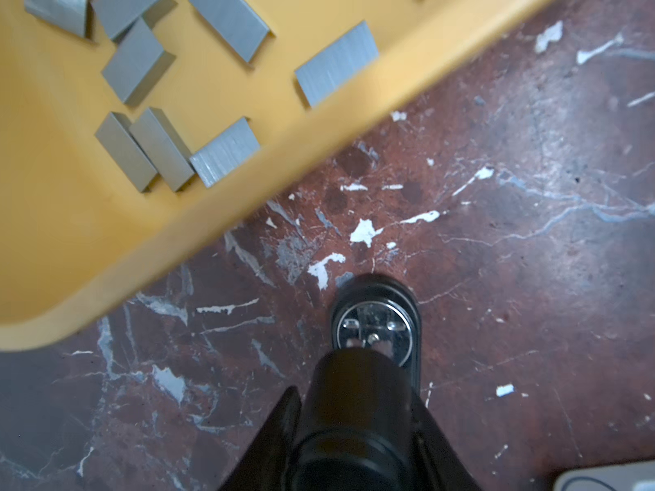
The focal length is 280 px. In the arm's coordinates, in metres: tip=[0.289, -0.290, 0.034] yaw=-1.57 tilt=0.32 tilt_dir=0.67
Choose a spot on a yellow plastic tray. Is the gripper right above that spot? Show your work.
Yellow plastic tray: at (66, 241)
Going straight down, the gripper lands at: (360, 356)
Offset right in the image ~ -0.087 m
Offset up in the image ~ 0.053 m
Image right, in the arm's axes = (cos(yaw), sin(yaw)) = (cos(-1.57), sin(-1.57)) = (0.001, -1.000)
Image up, in the arm's axes = (-sin(yaw), cos(yaw)) = (1.000, 0.001)
Move = offset right * image right + offset up * image up = -0.087 * (0.001, -1.000) + 0.053 * (1.000, 0.001) = (0.053, 0.087) m
Goal = tip + move = (0.289, -0.290) + (0.053, 0.087) = (0.342, -0.203) m
Length of the move = sqrt(0.053**2 + 0.087**2) = 0.102 m
Lined up (within 0.02 m)? 0.102 >= 0.02, so no
